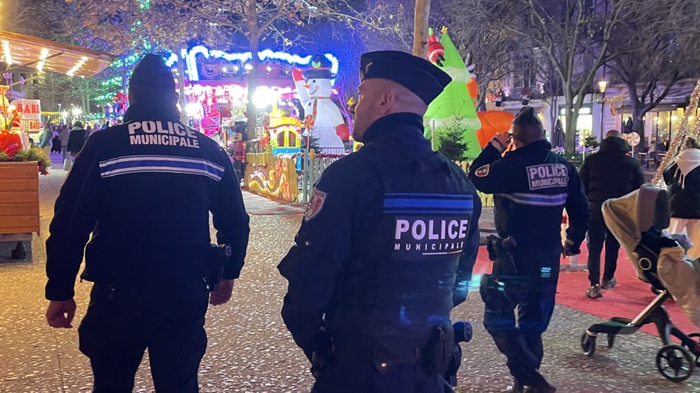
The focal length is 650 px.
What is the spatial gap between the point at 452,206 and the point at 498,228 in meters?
2.19

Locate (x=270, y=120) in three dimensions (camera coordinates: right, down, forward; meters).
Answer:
(-3.21, -3.08, 26.34)

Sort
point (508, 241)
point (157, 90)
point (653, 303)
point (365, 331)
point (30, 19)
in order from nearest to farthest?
point (365, 331) < point (157, 90) < point (508, 241) < point (653, 303) < point (30, 19)

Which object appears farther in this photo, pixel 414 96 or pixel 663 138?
pixel 663 138

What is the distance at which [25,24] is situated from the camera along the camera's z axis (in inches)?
1287

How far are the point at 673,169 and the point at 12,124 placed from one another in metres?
14.0

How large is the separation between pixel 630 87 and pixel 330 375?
30708 millimetres

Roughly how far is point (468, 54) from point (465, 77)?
49.6 feet

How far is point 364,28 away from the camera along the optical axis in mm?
35662

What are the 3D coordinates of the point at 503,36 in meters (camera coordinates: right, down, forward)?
(6.79, -7.08, 28.33)

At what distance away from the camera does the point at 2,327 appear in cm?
565

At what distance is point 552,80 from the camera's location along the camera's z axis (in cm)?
3774

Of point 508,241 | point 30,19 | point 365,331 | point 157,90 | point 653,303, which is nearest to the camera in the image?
point 365,331

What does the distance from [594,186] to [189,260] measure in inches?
226

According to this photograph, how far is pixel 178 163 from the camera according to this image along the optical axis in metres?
2.62

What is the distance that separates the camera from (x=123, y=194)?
2535 mm

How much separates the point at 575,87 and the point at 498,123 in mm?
27128

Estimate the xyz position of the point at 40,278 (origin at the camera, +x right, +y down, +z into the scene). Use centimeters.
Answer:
(-358, 95, 767)

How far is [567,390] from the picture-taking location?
436 cm

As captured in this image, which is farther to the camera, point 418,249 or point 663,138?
point 663,138

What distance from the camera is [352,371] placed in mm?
2030

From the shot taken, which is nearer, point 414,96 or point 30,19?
point 414,96

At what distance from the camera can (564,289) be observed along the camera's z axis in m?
7.41
